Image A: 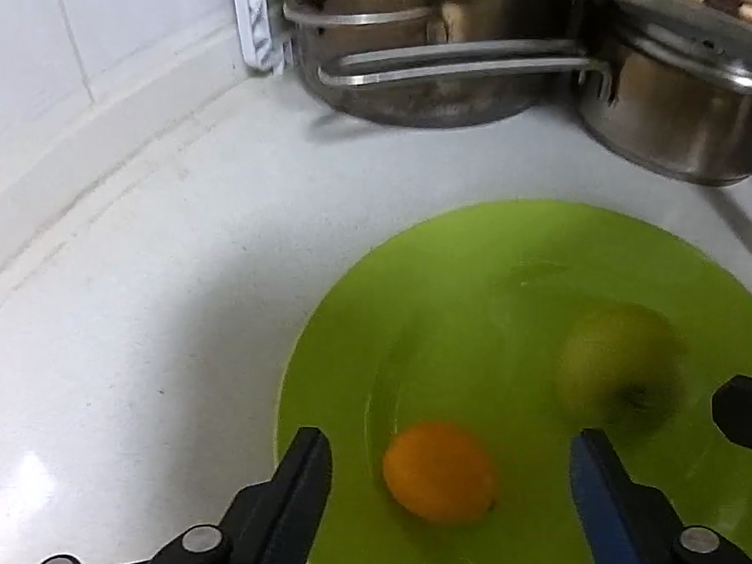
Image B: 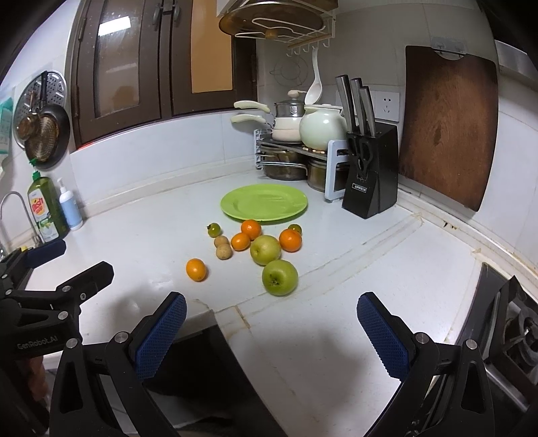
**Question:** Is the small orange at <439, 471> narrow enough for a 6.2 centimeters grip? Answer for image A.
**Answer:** Yep.

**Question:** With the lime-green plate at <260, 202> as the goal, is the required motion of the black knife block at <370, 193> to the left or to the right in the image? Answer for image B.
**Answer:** Left.

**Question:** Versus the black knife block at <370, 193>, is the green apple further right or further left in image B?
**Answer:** Left.

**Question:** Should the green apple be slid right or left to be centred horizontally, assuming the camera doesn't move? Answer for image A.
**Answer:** Left.

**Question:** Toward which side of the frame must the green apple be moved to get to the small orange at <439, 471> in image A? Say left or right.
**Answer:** Left.

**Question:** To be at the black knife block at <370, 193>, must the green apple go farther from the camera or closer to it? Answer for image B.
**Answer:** Farther.

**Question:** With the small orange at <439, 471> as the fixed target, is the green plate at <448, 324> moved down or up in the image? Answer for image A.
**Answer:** Down.

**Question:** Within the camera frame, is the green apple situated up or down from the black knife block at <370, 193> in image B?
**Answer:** Down.

